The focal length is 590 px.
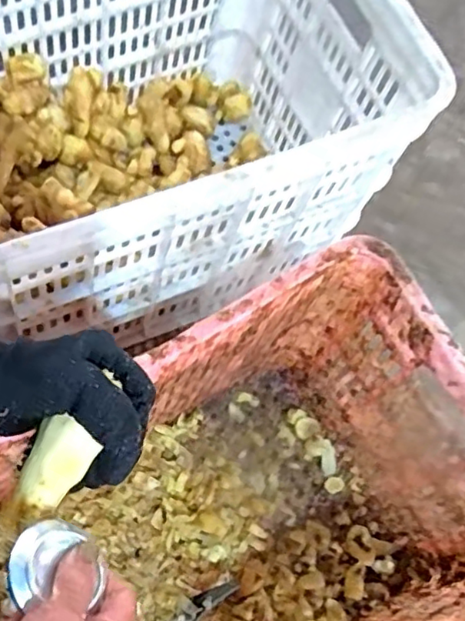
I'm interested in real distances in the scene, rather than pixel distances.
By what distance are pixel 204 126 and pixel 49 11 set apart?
0.856 feet

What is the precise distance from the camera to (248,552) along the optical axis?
672 millimetres

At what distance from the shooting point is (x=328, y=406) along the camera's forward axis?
0.745m

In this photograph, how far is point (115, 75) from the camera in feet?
2.882

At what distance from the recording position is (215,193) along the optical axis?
59.0cm

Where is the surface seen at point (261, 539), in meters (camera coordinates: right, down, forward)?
(0.038, 0.275, 0.689)

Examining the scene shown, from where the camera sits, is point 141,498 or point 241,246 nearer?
point 141,498

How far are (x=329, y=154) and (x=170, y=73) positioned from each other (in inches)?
15.34

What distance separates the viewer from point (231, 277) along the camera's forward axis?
2.577ft

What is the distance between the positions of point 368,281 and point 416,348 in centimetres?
7.6

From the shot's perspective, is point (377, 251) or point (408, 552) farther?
point (408, 552)

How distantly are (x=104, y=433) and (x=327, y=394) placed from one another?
450mm

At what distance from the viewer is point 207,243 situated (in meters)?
0.685

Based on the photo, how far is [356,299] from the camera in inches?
24.94

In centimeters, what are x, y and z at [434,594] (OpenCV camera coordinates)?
(21.3, 30.1, 62.2)

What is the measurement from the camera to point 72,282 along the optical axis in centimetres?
61.6

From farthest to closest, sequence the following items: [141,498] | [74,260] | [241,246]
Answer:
[241,246]
[141,498]
[74,260]

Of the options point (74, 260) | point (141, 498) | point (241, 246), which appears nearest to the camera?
point (74, 260)

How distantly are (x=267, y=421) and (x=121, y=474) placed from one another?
17.41 inches

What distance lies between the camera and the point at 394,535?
2.372ft

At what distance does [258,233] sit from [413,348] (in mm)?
226

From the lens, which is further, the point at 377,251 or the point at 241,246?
the point at 241,246

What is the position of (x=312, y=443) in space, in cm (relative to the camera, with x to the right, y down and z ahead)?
(9.7, 17.1, 75.7)
